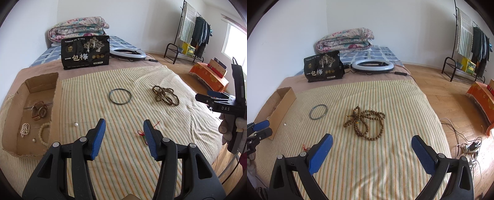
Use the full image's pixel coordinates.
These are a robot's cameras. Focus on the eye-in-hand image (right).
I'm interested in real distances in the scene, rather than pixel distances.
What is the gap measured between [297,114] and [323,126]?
0.14m

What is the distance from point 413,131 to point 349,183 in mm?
203

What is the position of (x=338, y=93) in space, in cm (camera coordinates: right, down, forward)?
(-12.5, -5.0, 35.4)

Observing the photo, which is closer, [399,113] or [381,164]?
[381,164]

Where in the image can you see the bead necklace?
(366, 123)

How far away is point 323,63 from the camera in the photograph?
41.2 centimetres

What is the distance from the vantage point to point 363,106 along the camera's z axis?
0.30m

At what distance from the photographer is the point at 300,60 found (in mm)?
724

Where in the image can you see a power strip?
(469, 147)

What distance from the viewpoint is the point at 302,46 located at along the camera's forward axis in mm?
697

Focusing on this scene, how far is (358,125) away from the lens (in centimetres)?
24.9

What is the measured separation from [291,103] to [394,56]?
3.071ft

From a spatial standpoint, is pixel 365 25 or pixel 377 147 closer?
pixel 377 147

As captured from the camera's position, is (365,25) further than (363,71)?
Yes

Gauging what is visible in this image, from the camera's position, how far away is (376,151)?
197 mm

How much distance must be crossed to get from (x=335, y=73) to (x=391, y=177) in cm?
47.8

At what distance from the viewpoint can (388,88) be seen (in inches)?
14.24

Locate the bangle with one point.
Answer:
(318,113)

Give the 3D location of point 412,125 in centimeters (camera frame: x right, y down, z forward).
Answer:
(11.4, 5.1, 24.4)

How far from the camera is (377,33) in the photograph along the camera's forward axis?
3.962 ft
